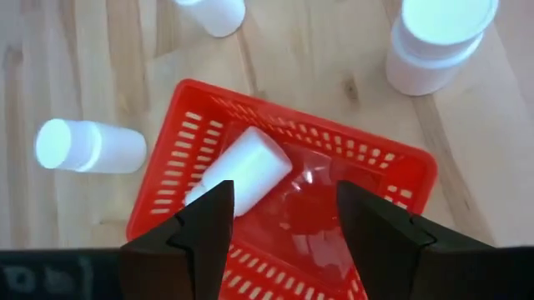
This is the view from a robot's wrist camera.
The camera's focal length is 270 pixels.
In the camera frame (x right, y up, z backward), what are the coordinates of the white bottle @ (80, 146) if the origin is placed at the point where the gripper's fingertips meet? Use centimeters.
(-14.1, 2.0, -8.0)
